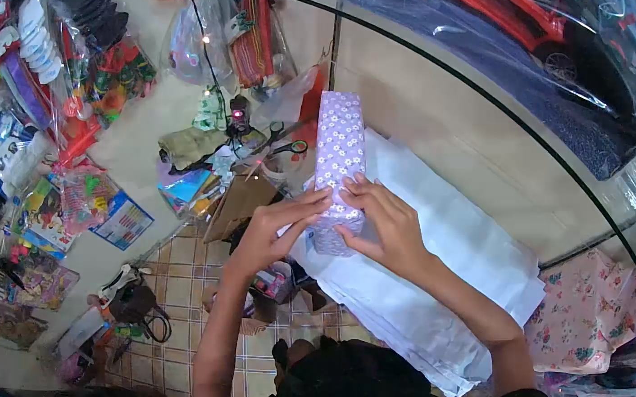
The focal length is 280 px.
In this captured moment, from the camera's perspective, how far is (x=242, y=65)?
0.619 metres

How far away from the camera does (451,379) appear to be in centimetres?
38.1

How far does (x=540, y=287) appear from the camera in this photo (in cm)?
42.8

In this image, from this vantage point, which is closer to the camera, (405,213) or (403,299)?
(405,213)

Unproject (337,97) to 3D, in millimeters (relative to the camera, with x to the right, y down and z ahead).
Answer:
(29, -160, 418)

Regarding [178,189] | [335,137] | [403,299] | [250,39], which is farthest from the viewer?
[178,189]

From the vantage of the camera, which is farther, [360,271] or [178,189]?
[178,189]

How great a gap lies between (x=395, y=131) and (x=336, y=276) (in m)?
0.334

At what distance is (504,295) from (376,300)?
0.270m

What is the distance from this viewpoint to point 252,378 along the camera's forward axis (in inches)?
48.25

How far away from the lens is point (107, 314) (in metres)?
1.171

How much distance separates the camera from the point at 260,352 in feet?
4.159

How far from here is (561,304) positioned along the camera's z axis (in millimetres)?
336

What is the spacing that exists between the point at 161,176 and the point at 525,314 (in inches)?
50.86

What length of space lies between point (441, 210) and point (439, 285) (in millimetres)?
230

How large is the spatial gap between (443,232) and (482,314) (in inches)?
8.04

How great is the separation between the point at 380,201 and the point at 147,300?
5.112ft

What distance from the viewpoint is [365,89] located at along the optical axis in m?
0.570

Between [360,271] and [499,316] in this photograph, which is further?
[360,271]

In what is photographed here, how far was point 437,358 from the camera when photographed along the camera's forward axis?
0.398 meters

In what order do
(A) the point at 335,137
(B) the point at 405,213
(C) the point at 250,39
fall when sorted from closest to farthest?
1. (B) the point at 405,213
2. (A) the point at 335,137
3. (C) the point at 250,39

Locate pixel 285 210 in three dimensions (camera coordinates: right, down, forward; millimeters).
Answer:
(-38, 14, 323)

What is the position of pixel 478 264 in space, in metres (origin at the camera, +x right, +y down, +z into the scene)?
(0.315, 0.127, 0.467)
